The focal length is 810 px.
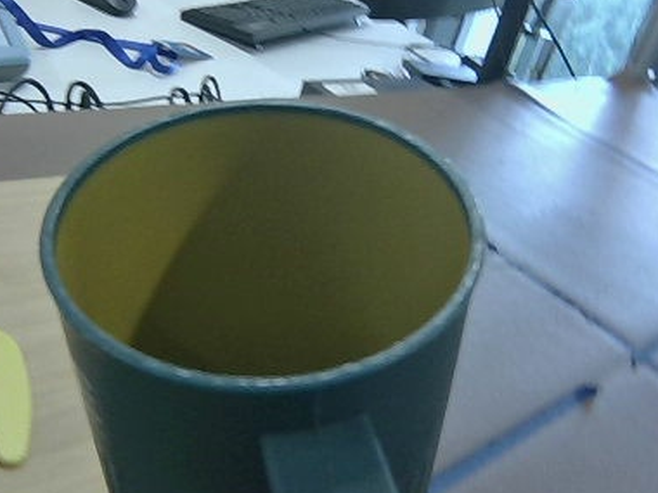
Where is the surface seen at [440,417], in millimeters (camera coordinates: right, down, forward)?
(21, 32, 157)

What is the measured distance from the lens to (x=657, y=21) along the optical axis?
131.4cm

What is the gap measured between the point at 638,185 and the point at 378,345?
83.7 centimetres

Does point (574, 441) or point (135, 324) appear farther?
point (574, 441)

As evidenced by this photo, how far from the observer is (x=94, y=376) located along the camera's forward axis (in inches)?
5.48

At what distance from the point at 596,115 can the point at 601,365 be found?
20.94 inches

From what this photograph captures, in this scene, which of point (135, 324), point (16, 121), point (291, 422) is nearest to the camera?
point (291, 422)

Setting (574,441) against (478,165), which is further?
(478,165)

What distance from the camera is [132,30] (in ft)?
3.286

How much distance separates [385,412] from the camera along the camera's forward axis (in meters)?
0.136

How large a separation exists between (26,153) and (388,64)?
70.0 cm

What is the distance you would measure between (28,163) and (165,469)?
0.490m

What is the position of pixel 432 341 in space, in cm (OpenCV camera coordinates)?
(1.7, 1.6, 13.7)

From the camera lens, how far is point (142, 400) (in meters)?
0.133

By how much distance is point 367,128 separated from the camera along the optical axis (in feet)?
0.555

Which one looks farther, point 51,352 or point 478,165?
point 478,165

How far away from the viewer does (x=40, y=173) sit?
573 mm

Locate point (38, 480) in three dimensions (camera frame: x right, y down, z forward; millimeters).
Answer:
(-124, 100, 345)

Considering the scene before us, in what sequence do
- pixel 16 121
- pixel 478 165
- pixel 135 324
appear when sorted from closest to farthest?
1. pixel 135 324
2. pixel 16 121
3. pixel 478 165

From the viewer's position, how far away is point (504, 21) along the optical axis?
1.125m

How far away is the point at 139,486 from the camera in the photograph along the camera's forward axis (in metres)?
0.150

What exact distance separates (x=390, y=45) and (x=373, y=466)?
1206 millimetres

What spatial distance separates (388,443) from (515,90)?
98.2 centimetres
